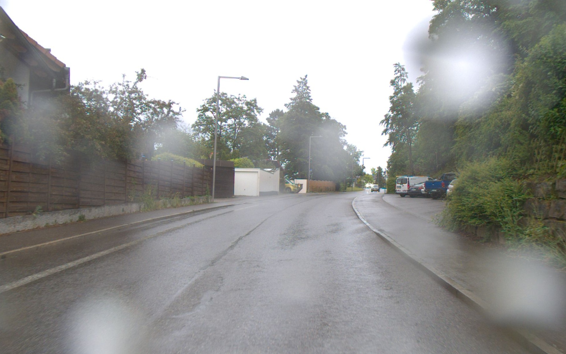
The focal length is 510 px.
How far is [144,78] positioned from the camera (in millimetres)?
16332

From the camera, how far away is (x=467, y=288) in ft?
22.4

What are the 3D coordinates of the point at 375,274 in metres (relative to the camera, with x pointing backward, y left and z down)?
(-8.41, -1.54, 1.54)

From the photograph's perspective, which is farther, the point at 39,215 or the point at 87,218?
the point at 87,218

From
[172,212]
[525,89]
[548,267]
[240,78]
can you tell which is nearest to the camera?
[548,267]

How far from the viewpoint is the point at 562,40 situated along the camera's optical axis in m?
10.0

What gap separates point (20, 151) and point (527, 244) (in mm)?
11758

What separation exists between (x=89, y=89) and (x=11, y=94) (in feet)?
7.27

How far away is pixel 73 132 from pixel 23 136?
3717 mm

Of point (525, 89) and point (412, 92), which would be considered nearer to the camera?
point (525, 89)

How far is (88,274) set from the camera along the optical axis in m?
8.16

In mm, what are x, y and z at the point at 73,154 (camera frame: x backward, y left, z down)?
(-15527, 6417, -657)

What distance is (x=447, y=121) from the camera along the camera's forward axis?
197 feet

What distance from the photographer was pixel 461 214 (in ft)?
43.5

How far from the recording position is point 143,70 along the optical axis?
55.2ft

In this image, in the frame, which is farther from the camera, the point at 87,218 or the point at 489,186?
the point at 87,218

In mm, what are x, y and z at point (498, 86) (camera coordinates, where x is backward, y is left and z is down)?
(-14999, -6430, -2563)

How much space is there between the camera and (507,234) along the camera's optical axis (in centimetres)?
1141

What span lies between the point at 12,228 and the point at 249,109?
64906mm

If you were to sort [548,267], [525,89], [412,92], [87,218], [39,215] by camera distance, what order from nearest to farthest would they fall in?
[548,267]
[525,89]
[39,215]
[87,218]
[412,92]

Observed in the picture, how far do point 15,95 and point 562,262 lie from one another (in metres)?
12.4

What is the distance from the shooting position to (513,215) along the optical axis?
10.7 m

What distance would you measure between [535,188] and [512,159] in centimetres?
269
